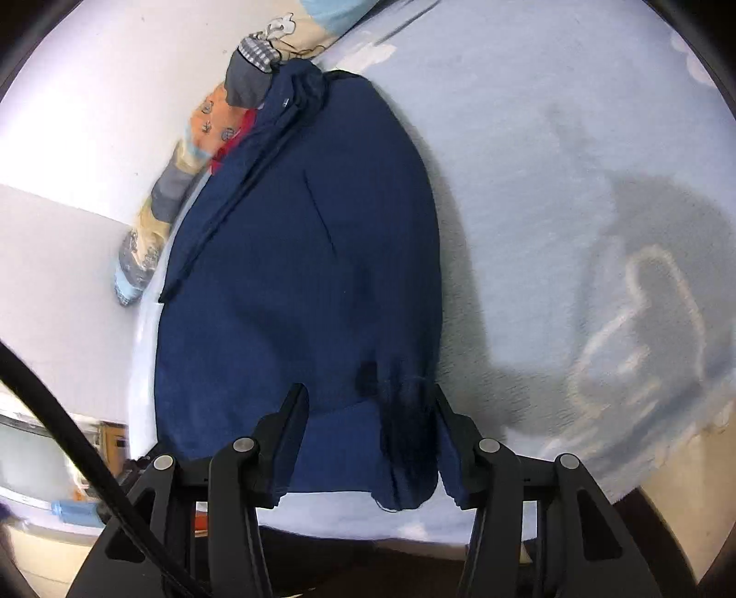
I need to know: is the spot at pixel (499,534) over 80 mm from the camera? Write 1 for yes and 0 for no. 0
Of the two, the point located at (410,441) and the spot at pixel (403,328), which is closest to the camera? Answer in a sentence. The nearer one is the point located at (410,441).
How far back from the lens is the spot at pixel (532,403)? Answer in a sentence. The spot at pixel (532,403) sits about 96 mm away.
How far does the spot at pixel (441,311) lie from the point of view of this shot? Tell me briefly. Approximately 127 mm.
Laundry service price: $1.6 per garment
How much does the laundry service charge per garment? The laundry service charges $1.6 per garment.
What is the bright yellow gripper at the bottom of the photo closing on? The gripper isn't yellow but black, and its fingers are at the lower edge of a dark piece of fabric.
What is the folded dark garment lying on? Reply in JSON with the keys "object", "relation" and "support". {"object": "folded dark garment", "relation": "on", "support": "pale cloth-covered surface"}
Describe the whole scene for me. A wide-angle camera looks down at a dark blue piece of clothing, folded and laid on a pale, light blue cloth. Black gripper fingers reach in from the bottom of the view toward its lower edge. Behind it is a strip of colorful patterned fabric against a pale wall.
